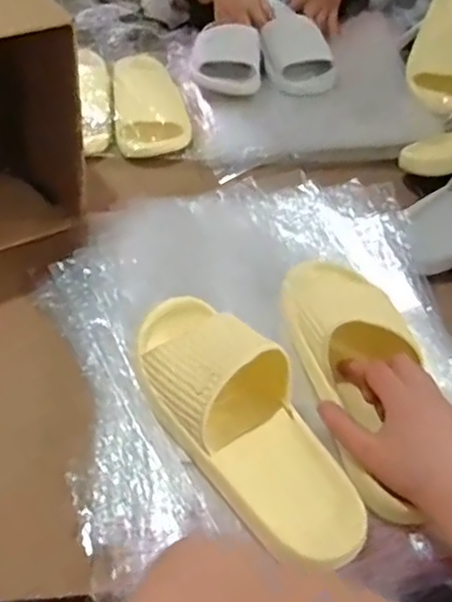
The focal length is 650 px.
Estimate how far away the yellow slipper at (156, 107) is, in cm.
90.9
